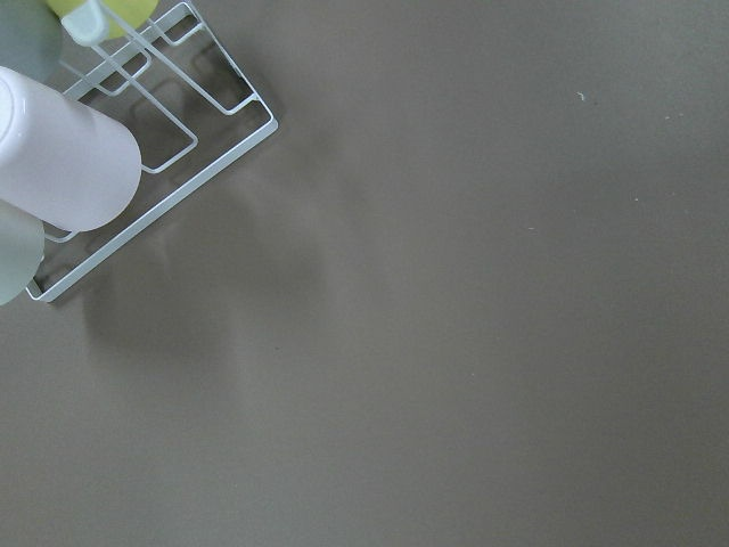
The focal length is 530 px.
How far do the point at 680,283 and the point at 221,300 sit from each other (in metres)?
0.32

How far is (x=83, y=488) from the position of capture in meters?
0.39

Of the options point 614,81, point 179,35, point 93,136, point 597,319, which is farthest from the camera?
point 179,35

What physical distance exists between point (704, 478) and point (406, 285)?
22.8cm

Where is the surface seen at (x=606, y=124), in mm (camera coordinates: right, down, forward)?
(174, -109, 381)

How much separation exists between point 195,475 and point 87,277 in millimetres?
174

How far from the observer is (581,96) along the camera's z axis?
0.39 meters

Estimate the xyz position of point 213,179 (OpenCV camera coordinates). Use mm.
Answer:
(-118, -76, 412)

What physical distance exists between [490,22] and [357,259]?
0.684 ft

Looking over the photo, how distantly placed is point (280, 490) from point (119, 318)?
0.582ft

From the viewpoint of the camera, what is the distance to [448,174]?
0.39 m

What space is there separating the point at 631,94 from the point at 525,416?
9.55 inches

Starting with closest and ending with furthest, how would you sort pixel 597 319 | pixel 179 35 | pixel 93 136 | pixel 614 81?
pixel 93 136 < pixel 597 319 < pixel 614 81 < pixel 179 35

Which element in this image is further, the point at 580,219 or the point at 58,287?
the point at 58,287

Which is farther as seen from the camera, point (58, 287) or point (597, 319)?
point (58, 287)

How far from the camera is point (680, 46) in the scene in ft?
1.26

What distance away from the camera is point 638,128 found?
0.38 meters

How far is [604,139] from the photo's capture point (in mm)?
379

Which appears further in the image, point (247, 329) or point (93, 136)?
point (247, 329)

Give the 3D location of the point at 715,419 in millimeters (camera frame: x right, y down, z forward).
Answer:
(227, 93, 341)

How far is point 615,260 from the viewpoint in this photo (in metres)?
0.36

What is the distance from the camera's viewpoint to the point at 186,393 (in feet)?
1.27

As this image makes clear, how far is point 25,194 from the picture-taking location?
27.7cm
